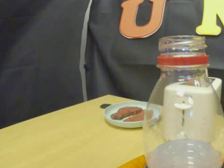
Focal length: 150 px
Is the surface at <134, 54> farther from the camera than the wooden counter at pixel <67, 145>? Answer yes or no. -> Yes
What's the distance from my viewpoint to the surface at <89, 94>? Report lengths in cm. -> 118.8 centimeters
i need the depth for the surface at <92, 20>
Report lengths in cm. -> 109.8 centimeters
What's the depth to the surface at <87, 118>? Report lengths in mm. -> 608 millimeters
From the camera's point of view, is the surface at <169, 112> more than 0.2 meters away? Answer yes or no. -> No
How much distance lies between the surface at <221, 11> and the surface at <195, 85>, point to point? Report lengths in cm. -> 68.4 centimeters
